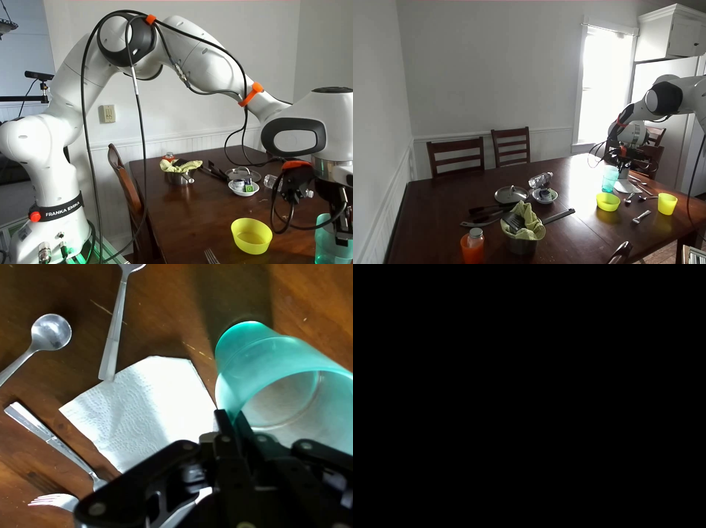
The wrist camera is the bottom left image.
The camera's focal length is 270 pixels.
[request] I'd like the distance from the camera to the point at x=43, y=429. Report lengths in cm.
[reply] 30 cm
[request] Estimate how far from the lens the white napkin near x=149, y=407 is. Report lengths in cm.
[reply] 30 cm
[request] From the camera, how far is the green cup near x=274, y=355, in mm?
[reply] 161 mm
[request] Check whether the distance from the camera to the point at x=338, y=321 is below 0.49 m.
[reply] yes
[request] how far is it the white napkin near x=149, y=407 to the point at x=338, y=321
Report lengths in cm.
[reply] 22 cm
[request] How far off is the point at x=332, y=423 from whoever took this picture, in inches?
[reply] 7 in
